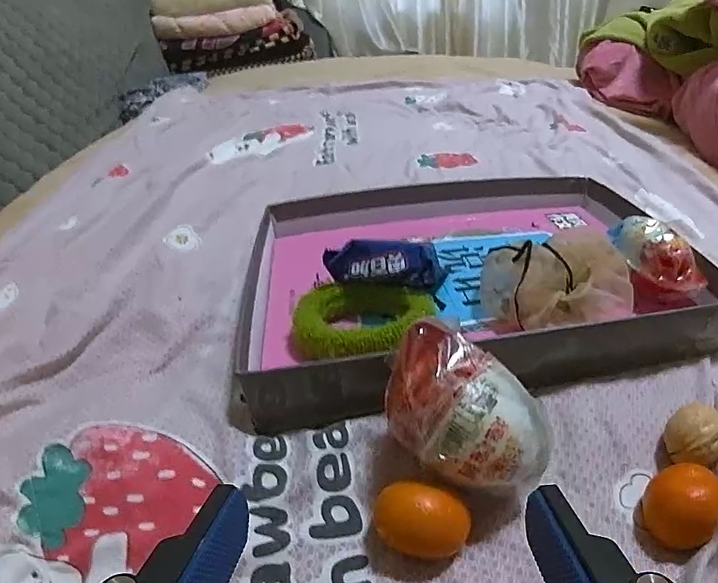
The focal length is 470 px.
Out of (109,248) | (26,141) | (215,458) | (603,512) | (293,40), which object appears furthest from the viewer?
(293,40)

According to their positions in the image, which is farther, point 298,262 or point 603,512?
point 298,262

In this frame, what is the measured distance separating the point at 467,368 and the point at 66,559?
200 mm

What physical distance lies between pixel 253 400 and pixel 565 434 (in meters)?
0.148

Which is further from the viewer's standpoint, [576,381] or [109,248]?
[109,248]

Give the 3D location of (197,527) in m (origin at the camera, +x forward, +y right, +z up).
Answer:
(0.088, -0.037, -0.050)

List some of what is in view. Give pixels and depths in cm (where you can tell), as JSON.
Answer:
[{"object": "lilac strawberry-print cover", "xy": [172, 229], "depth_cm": 41.4}, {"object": "green hair ring", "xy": [357, 319]}, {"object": "walnut", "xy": [693, 434], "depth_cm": 16.5}, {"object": "wrapped toy egg", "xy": [663, 263], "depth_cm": 24.4}, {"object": "blue snack pack", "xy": [383, 264], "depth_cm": 26.7}, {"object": "mesh pouch", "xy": [557, 289]}]

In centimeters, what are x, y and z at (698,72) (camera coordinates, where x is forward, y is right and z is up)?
(63.5, 61.5, 45.0)

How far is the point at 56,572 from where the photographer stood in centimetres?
15.2

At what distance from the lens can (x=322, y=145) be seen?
1.978 feet

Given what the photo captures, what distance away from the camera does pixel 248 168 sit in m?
0.546

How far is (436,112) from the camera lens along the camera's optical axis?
0.727 m

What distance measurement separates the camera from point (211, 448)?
0.201m

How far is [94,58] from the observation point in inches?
41.83

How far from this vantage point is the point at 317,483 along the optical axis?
7.39 inches

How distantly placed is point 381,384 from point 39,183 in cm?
85.4

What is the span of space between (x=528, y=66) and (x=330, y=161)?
3.880ft

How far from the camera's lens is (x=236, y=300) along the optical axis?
0.318 m
